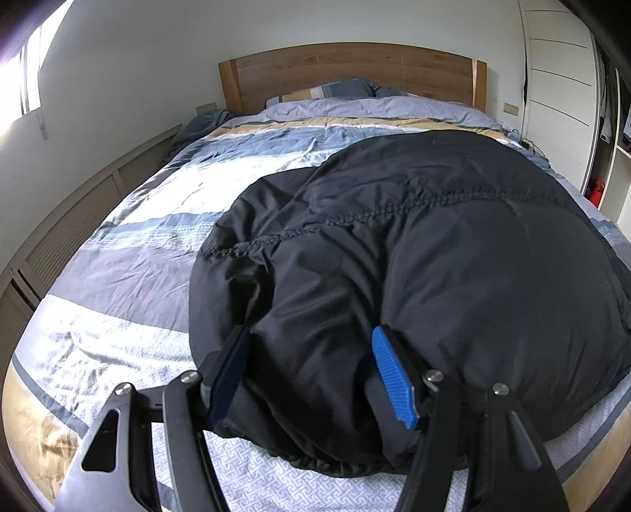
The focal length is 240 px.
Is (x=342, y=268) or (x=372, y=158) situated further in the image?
(x=372, y=158)

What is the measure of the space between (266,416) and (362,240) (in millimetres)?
119

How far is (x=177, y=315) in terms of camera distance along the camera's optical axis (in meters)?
0.25

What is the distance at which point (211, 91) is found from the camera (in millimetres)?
1259

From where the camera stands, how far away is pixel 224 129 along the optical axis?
1.05m

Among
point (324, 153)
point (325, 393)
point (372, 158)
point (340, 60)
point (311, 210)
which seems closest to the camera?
point (325, 393)

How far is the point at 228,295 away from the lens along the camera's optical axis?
14.0 centimetres

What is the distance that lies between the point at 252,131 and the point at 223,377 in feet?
3.58

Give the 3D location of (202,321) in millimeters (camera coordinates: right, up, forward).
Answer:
(-67, -35, 135)

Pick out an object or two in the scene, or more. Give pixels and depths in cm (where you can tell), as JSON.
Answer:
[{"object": "large black puffy jacket", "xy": [453, 244]}, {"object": "wooden headboard", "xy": [347, 71], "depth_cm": 113.7}, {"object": "bed cover", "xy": [138, 244], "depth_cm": 37.4}, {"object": "white wardrobe", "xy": [559, 98]}]

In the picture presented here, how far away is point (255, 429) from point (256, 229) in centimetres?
15.3

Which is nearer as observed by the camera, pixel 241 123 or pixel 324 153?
pixel 324 153

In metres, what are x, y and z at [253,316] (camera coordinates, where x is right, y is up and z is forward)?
(-0.034, -0.030, 0.136)

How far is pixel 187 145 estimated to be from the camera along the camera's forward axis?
1.23m

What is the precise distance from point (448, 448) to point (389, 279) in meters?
0.11

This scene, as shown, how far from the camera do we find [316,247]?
15.7 centimetres

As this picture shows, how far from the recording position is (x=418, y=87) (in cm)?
114.4

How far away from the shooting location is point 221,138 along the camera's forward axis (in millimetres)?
934
